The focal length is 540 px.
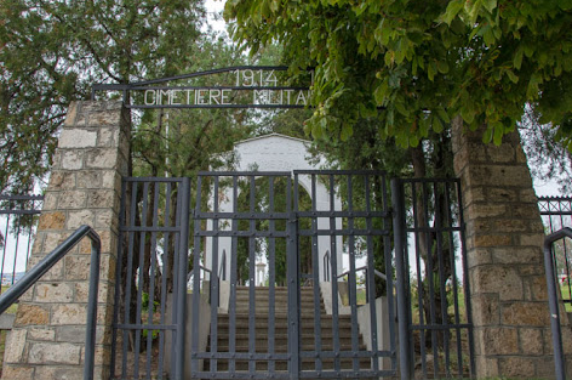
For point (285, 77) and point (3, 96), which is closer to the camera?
point (285, 77)

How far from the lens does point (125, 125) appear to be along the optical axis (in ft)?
18.7

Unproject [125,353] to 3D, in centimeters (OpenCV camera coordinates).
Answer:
(-155, 158, 523)

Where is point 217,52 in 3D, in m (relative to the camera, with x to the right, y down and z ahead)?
(-1.31, -2.62, 10.29)

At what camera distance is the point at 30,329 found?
498 cm

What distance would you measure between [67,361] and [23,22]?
4625mm

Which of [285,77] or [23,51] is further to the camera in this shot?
[23,51]

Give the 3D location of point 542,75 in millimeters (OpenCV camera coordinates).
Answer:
(1685, -750, 3575)

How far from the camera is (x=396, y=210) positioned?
225 inches

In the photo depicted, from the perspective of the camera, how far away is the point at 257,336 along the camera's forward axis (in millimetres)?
7244

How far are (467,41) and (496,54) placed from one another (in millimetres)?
460

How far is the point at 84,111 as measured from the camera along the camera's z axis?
220 inches

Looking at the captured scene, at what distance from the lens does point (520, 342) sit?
4980 millimetres

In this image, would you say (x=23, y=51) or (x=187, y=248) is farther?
(x=23, y=51)

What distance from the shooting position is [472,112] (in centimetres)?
389

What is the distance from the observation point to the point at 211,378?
541 centimetres

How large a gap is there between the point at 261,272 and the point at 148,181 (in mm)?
13654

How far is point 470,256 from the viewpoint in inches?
210

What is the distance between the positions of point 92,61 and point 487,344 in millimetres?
6405

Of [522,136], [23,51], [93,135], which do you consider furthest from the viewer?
[522,136]

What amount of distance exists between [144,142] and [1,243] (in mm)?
2540

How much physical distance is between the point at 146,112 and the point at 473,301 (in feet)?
19.1

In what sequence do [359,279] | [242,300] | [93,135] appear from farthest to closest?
[359,279] → [242,300] → [93,135]
